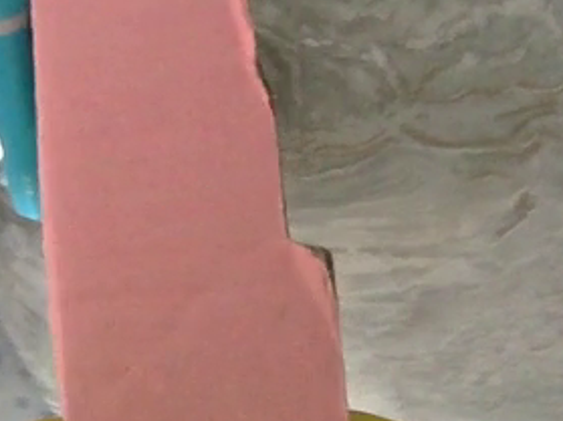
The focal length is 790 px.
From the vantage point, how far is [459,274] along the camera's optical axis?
309mm

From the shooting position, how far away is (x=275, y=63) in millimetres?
323

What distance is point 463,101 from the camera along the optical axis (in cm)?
26.8

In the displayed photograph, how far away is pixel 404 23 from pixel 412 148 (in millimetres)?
48

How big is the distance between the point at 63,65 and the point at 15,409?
80.4 centimetres

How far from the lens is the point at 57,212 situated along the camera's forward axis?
80 millimetres

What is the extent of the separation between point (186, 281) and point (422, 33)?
20.7 centimetres

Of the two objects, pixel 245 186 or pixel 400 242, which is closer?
pixel 245 186

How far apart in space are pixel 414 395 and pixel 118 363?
30.2 cm

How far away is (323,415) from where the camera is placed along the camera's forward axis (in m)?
0.08

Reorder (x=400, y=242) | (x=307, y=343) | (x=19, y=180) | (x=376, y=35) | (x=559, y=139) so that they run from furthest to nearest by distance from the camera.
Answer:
(x=19, y=180), (x=400, y=242), (x=376, y=35), (x=559, y=139), (x=307, y=343)

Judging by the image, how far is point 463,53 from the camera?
0.26 metres

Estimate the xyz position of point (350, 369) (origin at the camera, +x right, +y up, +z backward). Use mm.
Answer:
(32, -76, -388)

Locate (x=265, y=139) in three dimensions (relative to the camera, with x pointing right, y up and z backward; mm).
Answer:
(-2, 7, -77)

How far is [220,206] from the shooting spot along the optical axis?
0.253 ft

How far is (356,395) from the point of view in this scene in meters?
0.40

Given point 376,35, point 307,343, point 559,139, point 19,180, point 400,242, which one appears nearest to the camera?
point 307,343

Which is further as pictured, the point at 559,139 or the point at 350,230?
the point at 350,230

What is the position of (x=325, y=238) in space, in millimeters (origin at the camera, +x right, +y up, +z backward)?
(19, -12, -354)

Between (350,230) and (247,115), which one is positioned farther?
(350,230)

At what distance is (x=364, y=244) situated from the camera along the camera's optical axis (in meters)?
0.34

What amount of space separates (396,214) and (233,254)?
245 millimetres
